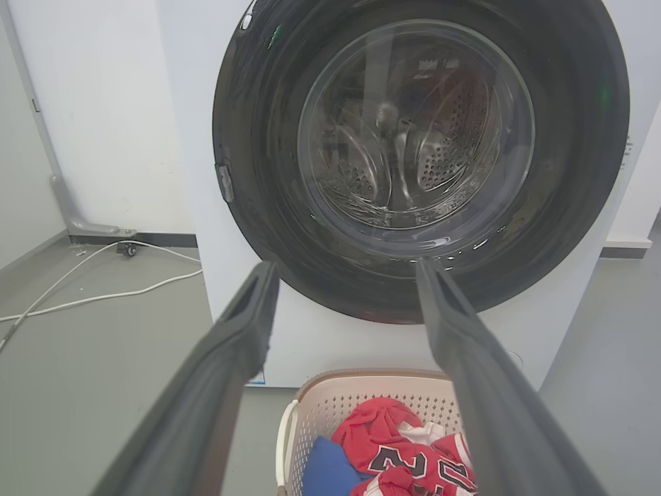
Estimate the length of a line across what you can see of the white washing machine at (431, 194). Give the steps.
Physical span ≈ 59.6 cm
Edge pixels: (190, 194), (621, 194)
Span in the image = 621 − 190 = 431 px
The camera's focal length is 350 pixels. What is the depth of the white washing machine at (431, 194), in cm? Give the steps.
Distance = focal length × physical span ÷ span in the image = 350 × 59.6 ÷ 431 = 48.4 cm
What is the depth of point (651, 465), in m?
0.579
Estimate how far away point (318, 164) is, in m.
0.485
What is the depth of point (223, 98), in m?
0.391
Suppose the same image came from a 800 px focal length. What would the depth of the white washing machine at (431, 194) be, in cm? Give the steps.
Distance = focal length × physical span ÷ span in the image = 800 × 59.6 ÷ 431 = 110.6 cm
